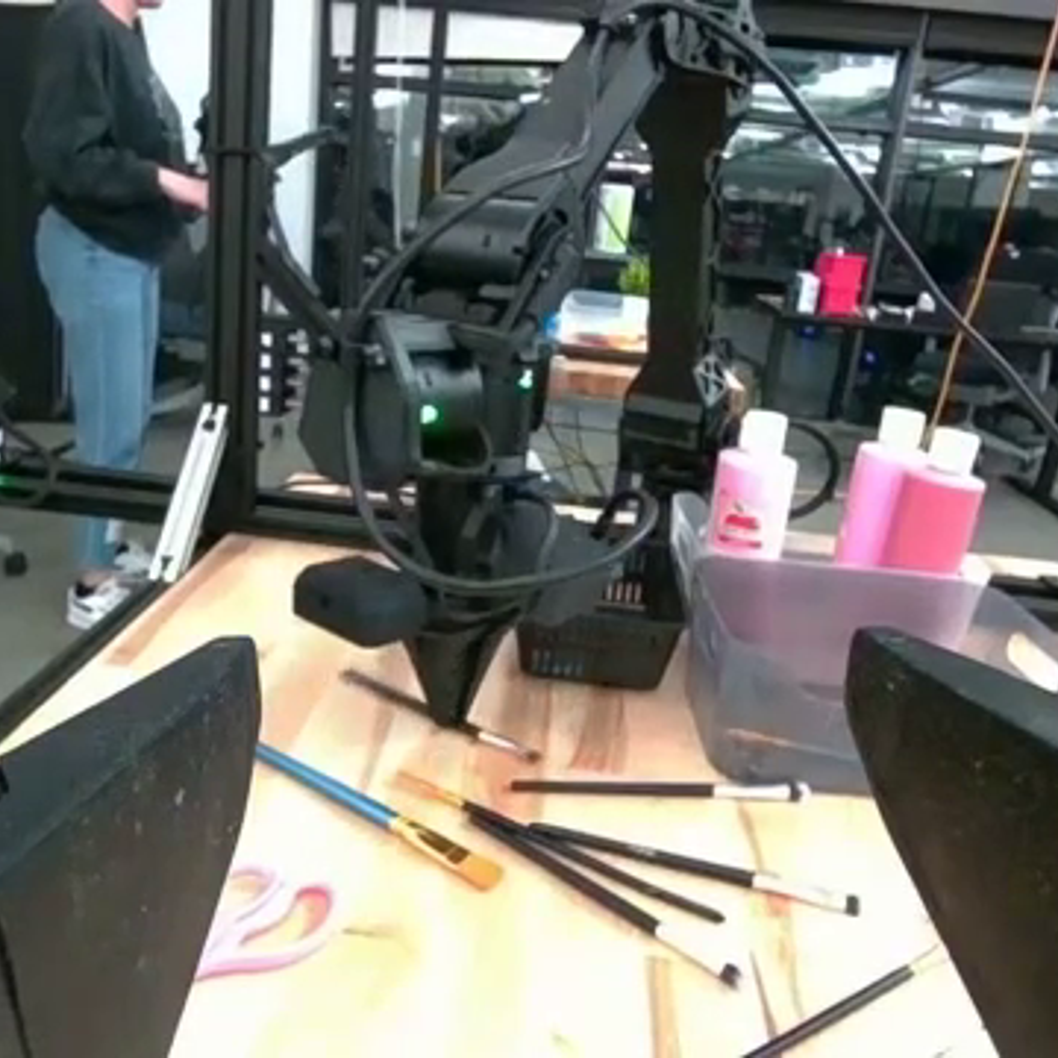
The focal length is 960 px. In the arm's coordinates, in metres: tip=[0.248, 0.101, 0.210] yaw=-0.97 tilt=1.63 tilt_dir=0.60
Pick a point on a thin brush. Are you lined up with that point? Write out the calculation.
Thin brush: pixel (442, 850)
Where the gripper would land if it went straight down: below the image
Error right in the image: about -0.023 m
Error up in the image: about 0.270 m
Image right, in the arm's axes = (cos(yaw), sin(yaw)) = (cos(-0.97), sin(-0.97)) = (0.565, -0.825)
Image up, in the arm's axes = (-sin(yaw), cos(yaw)) = (0.825, 0.565)
Move = error right * image right + error up * image up = -0.023 * (0.565, -0.825) + 0.270 * (0.825, 0.565) = (0.210, 0.172) m
Goal = tip + move = (0.248, 0.101) + (0.210, 0.172) = (0.458, 0.273) m
Length of the move = sqrt(0.210^2 + 0.172^2) = 0.271 m
Lined up (within 0.02 m)? 0.271 >= 0.02, so no
